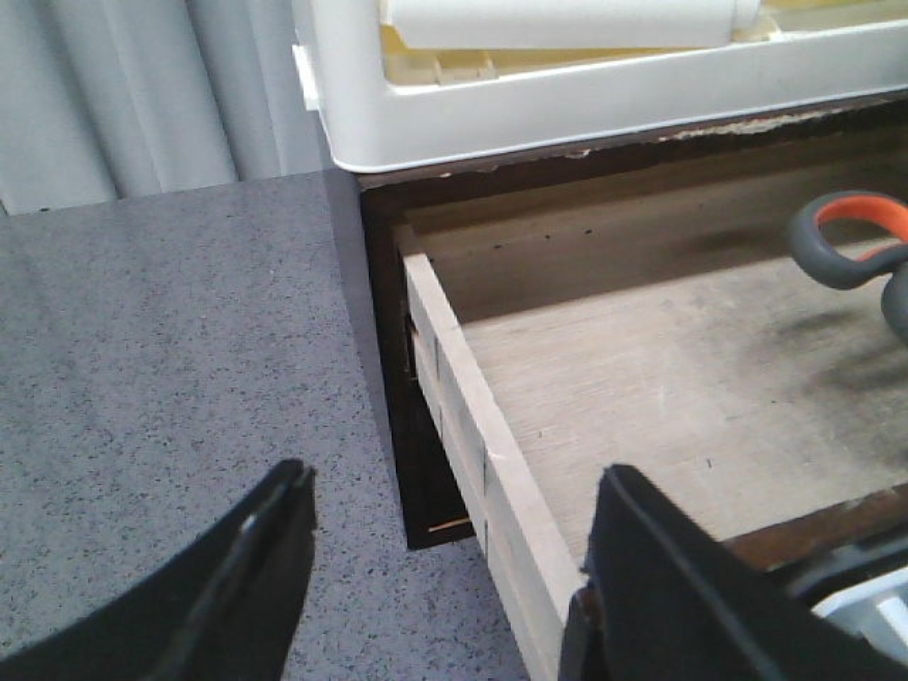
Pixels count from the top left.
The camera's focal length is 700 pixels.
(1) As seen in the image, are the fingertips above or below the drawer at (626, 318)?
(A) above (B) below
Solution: B
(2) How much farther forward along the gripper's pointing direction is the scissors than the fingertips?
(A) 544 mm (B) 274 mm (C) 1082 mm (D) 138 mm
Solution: D
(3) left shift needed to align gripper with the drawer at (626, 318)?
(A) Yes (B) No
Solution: B
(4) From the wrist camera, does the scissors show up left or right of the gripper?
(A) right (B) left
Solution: A
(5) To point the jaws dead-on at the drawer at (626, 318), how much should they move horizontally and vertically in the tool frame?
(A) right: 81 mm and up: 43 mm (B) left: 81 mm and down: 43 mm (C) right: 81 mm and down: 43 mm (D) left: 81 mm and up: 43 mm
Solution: C
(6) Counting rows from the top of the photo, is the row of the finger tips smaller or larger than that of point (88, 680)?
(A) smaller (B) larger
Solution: A
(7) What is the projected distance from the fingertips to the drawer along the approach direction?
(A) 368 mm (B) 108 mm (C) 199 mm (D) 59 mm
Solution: C
